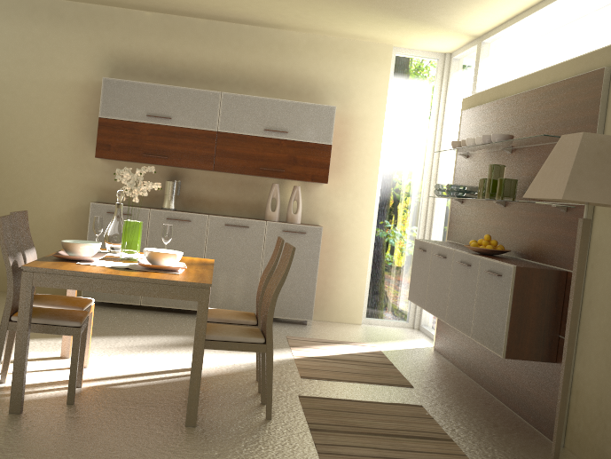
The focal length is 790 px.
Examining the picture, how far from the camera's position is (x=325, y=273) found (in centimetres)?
836

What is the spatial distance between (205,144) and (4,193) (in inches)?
82.8

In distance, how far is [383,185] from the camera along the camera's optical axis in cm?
849

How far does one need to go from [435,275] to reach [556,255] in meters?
1.53

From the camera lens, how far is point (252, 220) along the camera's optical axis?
791 centimetres

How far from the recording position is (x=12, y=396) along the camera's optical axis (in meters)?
4.19

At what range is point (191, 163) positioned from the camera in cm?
781

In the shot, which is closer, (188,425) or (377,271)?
(188,425)

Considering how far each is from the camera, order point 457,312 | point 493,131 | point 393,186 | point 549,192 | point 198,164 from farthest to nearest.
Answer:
point 393,186 > point 198,164 > point 493,131 > point 457,312 > point 549,192

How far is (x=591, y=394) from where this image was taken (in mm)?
4409

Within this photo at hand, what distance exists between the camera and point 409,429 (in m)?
4.69

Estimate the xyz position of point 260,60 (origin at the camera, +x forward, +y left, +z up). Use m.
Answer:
(8.16, 0.47, 1.75)

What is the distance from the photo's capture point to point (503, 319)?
15.8ft

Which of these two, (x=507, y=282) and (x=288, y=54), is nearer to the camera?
(x=507, y=282)

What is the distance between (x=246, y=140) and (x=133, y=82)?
1.23 m

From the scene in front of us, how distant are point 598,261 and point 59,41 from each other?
5780 millimetres

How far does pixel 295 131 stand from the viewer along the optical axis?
7.90 metres

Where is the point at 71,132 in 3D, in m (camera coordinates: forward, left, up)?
(8.00, 2.37, 0.98)

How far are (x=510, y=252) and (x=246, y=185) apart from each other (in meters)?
3.32

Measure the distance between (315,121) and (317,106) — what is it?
15 centimetres

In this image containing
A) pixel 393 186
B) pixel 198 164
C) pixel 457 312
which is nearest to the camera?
pixel 457 312

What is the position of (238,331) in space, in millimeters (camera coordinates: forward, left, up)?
(4621, 390, -599)

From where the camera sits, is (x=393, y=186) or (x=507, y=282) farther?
(x=393, y=186)
